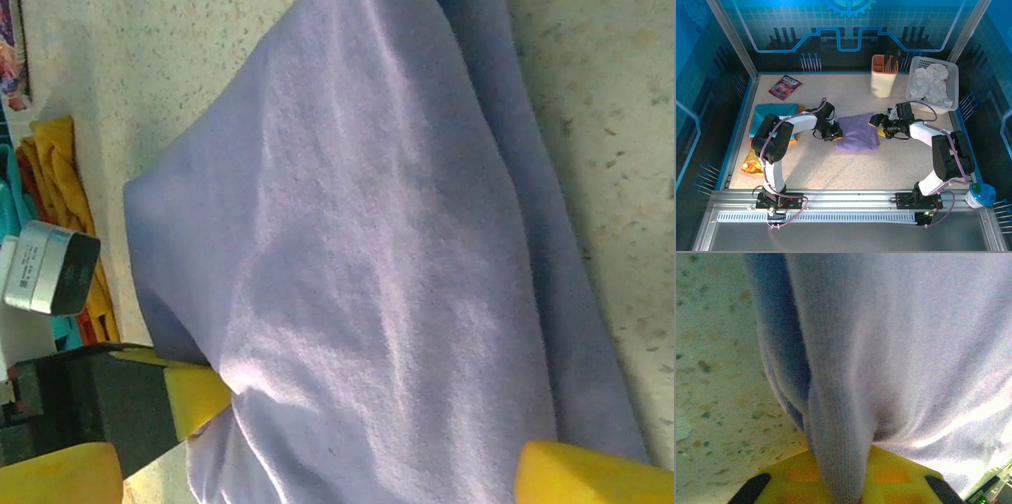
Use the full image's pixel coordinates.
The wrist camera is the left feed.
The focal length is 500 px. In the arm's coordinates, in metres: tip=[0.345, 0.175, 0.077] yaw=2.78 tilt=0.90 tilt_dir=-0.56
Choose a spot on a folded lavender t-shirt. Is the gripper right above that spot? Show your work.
Folded lavender t-shirt: at (372, 265)
Going straight down, the gripper lands at: (461, 392)
Error right in the image ≈ -0.034 m
Error up in the image ≈ 0.025 m
Image right, in the arm's axes = (cos(yaw), sin(yaw)) = (cos(2.78), sin(2.78)) = (-0.935, 0.354)
Image up, in the arm's axes = (-sin(yaw), cos(yaw)) = (-0.354, -0.935)
Move = error right × image right + error up × image up = -0.034 × (-0.935, 0.354) + 0.025 × (-0.354, -0.935) = (0.023, -0.035) m
New position = tip + move = (0.345, 0.175) + (0.023, -0.035) = (0.368, 0.140) m
Length of the move = √(0.023² + (-0.035)²) = 0.042 m
Lined up (within 0.02 m)? 0.042 ≥ 0.02, so no
